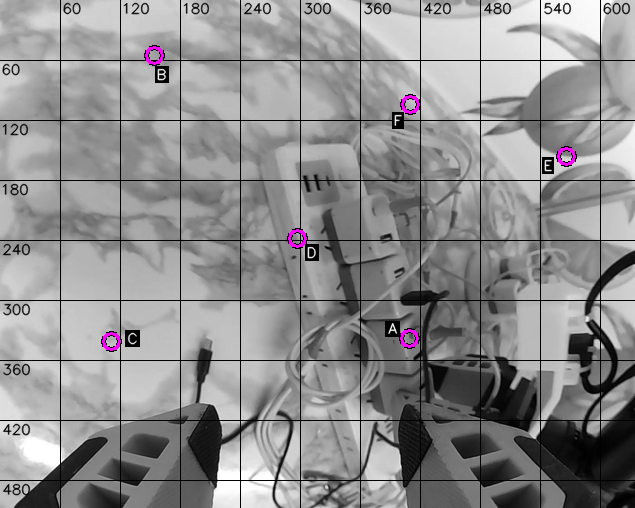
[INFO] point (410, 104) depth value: 393 mm
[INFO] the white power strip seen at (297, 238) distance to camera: 230 mm
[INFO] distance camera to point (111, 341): 173 mm
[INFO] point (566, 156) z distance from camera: 522 mm
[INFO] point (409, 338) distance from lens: 211 mm
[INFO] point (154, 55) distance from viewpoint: 206 mm
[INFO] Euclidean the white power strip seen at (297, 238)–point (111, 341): 142 mm
